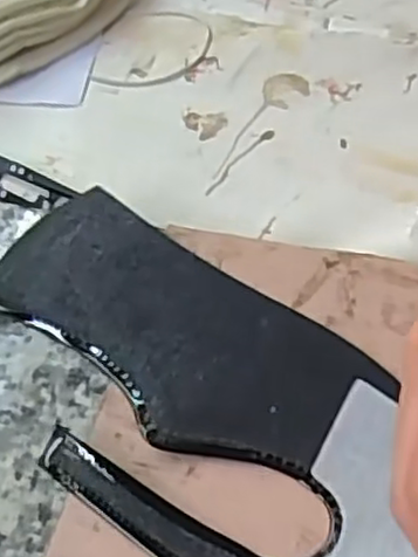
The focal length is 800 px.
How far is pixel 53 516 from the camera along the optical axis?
289 millimetres

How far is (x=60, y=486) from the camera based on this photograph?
0.295 m

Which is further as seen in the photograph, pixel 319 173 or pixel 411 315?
pixel 319 173

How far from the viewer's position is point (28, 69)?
0.446m

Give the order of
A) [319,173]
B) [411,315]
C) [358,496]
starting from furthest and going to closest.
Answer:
[319,173] → [411,315] → [358,496]

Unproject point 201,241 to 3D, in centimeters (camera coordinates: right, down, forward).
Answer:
(-0.3, -1.6, 35.2)

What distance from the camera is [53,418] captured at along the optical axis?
1.023 feet

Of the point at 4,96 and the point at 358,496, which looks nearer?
the point at 358,496

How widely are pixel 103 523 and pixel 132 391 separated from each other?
0.052m

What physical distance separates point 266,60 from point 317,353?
19.6 cm

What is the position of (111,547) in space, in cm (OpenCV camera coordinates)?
(-3.4, 9.5, 28.0)

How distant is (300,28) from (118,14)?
4.16 inches

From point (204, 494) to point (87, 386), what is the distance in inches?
2.57

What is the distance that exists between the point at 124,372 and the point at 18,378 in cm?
4.4

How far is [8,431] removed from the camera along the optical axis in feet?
1.018

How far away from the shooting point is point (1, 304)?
0.339 metres

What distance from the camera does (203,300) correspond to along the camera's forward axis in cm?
33.2

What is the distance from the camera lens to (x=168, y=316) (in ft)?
1.080

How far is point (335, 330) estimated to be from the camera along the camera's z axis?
32.0 cm

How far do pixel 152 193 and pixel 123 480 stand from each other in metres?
0.163

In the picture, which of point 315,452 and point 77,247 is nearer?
point 315,452

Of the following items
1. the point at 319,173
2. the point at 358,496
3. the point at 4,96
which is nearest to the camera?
the point at 358,496

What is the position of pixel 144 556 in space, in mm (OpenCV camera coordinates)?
(-22, 97, 276)
